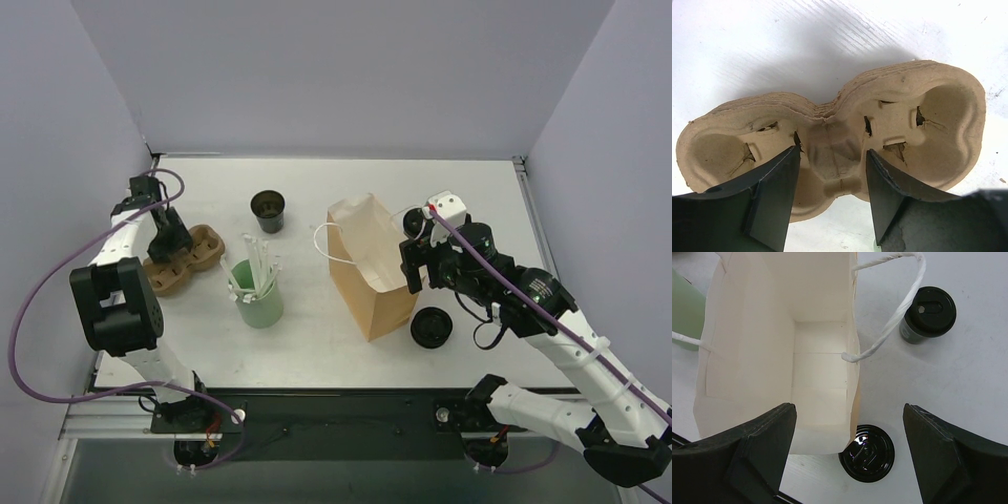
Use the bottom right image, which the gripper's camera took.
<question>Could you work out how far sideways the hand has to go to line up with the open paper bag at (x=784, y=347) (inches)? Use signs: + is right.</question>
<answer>-4.2</answer>
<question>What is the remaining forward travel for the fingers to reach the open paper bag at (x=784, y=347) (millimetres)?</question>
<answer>184</answer>
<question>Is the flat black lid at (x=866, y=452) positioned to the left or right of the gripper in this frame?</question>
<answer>right</answer>
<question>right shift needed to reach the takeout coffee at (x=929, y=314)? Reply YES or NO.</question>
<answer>YES</answer>
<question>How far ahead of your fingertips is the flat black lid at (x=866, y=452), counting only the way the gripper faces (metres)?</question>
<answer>0.048</answer>
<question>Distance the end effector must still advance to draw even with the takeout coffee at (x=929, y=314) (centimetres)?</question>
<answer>21.6</answer>
